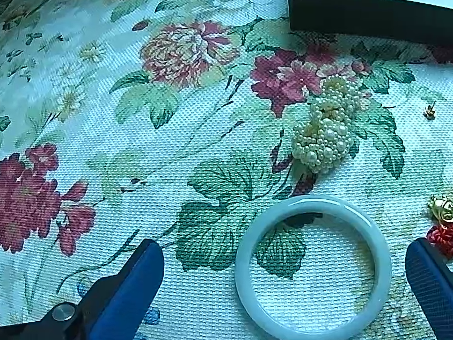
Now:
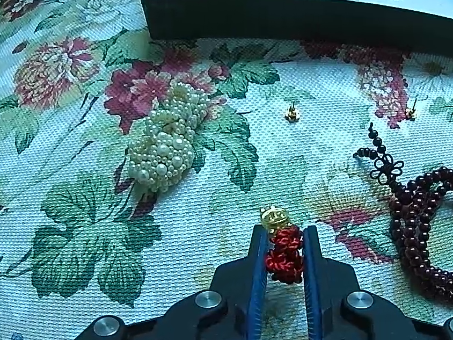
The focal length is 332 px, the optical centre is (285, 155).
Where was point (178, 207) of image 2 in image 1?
[337, 188]
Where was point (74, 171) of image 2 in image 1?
[225, 149]
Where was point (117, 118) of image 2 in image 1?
[267, 102]
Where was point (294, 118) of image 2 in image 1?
[431, 116]
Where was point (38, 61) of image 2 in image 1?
[167, 40]
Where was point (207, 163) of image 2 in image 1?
[361, 150]
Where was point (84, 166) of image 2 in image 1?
[236, 144]
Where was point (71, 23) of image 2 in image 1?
[198, 7]
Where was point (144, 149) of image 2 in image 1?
[309, 133]
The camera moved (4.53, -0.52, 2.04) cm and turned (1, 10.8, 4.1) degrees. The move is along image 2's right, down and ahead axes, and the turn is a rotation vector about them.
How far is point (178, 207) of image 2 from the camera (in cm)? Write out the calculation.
Match in image 1: (337, 188)
Lens distortion: too large to triangulate
Depth ≈ 14.6 cm
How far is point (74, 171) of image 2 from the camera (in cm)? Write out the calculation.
Match in image 1: (225, 149)
Lens distortion: too large to triangulate
Depth ≈ 14.8 cm
